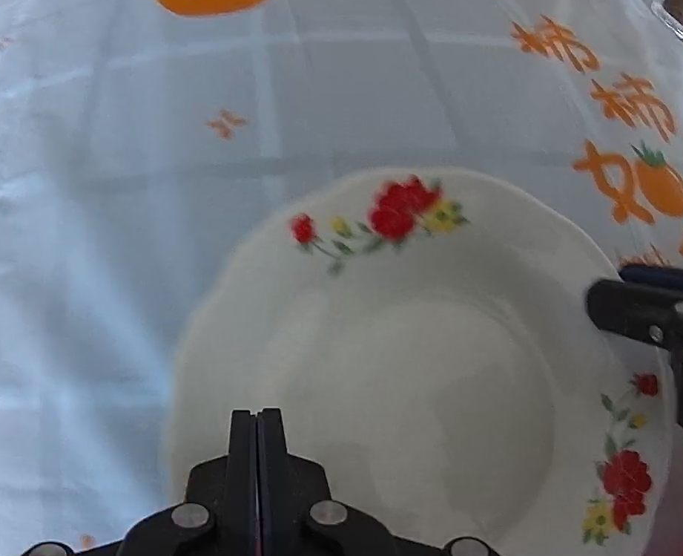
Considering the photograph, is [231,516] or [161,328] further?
[161,328]

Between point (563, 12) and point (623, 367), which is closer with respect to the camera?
point (623, 367)

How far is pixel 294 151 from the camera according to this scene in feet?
0.728

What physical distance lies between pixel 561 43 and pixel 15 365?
414 mm

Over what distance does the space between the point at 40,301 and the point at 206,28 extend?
0.208 meters

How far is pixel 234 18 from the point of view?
0.272 meters

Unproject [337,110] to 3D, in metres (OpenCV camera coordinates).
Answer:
(0.001, -0.090, 0.237)

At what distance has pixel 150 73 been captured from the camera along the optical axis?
9.60 inches

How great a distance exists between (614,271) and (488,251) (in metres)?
0.053

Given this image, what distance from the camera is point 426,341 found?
16.4 cm

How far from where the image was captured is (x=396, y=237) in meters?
0.165

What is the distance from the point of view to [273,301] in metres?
0.146

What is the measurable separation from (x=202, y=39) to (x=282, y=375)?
231mm

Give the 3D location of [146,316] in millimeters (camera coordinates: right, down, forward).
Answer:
(-82, 16, 179)

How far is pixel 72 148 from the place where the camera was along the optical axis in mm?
216

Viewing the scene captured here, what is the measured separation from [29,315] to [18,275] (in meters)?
0.025

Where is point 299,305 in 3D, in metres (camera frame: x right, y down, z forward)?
(-0.014, 0.009, 0.152)

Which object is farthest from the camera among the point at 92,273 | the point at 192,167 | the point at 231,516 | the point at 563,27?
the point at 563,27

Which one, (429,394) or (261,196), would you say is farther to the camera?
(261,196)

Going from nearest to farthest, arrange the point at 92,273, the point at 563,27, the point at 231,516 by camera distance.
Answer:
the point at 231,516, the point at 92,273, the point at 563,27

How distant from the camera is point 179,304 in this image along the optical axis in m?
0.183

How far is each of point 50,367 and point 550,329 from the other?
207 mm

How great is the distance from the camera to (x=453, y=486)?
0.479ft
